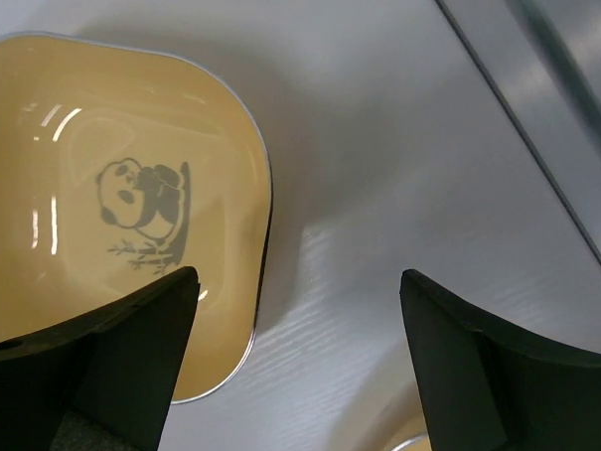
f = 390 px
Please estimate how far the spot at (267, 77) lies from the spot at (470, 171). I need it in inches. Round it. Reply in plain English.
The 3D distance between the spot at (267, 77) and the spot at (470, 171) comes to 4 inches.
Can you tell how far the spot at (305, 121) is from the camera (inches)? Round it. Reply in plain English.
The depth of the spot at (305, 121) is 7 inches.
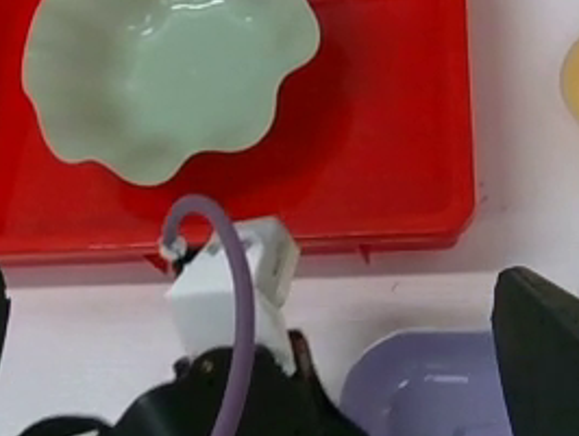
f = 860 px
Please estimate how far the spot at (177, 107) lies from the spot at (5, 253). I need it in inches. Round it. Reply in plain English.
The 3D distance between the spot at (177, 107) and the spot at (5, 253) comes to 6 inches.
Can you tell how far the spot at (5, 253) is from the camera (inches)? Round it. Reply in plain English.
The depth of the spot at (5, 253) is 22 inches.
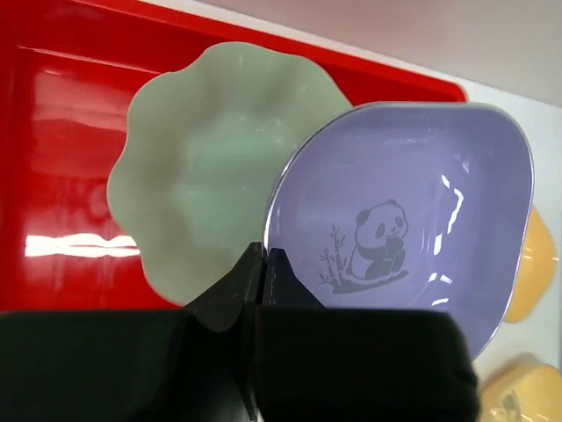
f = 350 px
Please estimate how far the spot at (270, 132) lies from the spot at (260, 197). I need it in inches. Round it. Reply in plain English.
The 3D distance between the spot at (270, 132) and the spot at (260, 197) comes to 2 inches.
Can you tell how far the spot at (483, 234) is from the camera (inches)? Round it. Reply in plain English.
The depth of the spot at (483, 234) is 7 inches.
